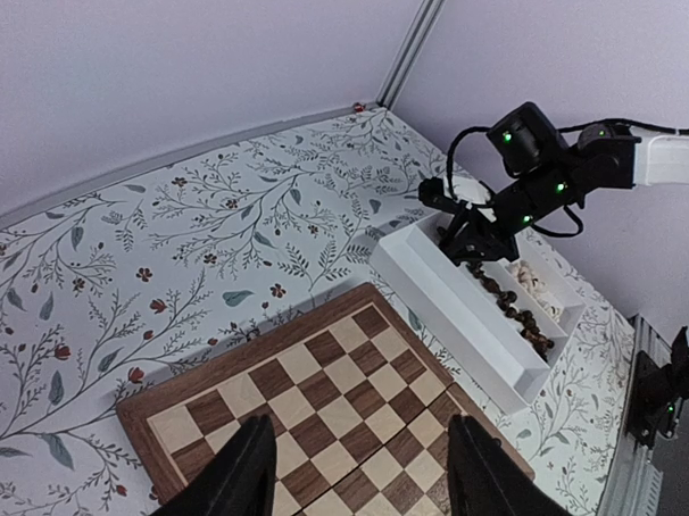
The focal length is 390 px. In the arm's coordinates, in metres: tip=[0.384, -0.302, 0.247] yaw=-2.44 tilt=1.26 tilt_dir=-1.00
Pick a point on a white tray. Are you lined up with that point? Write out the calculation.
White tray: at (519, 371)
Going straight down, the gripper lands at: (250, 502)
Gap right in the image ≈ 0.307 m
Gap up in the image ≈ 0.168 m
Image right, in the arm's axes = (cos(yaw), sin(yaw)) = (cos(-2.44), sin(-2.44)) = (-0.764, -0.645)
Image up, in the arm's axes = (-sin(yaw), cos(yaw)) = (0.645, -0.764)
Move = gap right × image right + gap up × image up = 0.307 × (-0.764, -0.645) + 0.168 × (0.645, -0.764) = (-0.126, -0.326) m
Goal = tip + move = (0.384, -0.302) + (-0.126, -0.326) = (0.258, -0.628) m
Distance to move = √((-0.126)² + (-0.326)²) = 0.350 m
Lined up (within 0.02 m)? 0.350 ≥ 0.02, so no
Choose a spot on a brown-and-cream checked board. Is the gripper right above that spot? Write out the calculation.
Brown-and-cream checked board: at (359, 401)
Going straight down, the gripper lands at: (250, 502)
Gap right in the image ≈ 0.083 m
Gap up in the image ≈ 0.099 m
Image right, in the arm's axes = (cos(yaw), sin(yaw)) = (cos(-2.44), sin(-2.44)) = (-0.764, -0.645)
Image up, in the arm's axes = (-sin(yaw), cos(yaw)) = (0.645, -0.764)
Move = gap right × image right + gap up × image up = 0.083 × (-0.764, -0.645) + 0.099 × (0.645, -0.764) = (0.000, -0.129) m
Goal = tip + move = (0.384, -0.302) + (0.000, -0.129) = (0.384, -0.431) m
Distance to move = √(0.000² + (-0.129)²) = 0.129 m
Lined up (within 0.02 m)? 0.129 ≥ 0.02, so no
